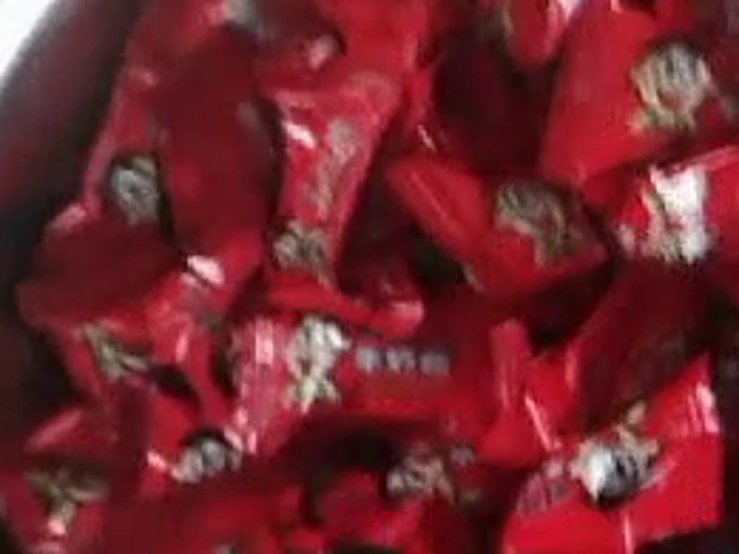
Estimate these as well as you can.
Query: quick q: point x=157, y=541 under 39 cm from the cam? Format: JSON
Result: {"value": true}
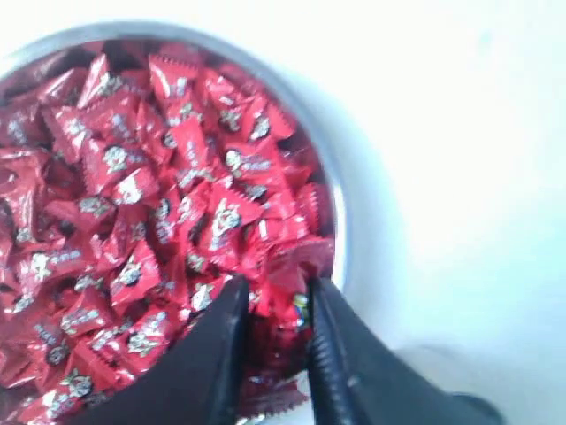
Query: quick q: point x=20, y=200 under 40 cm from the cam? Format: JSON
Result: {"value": true}
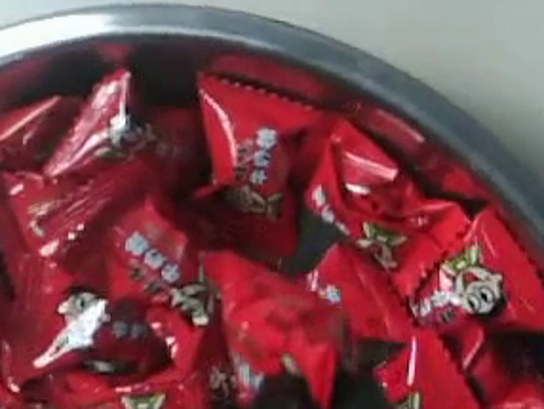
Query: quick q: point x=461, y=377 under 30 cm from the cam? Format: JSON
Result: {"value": true}
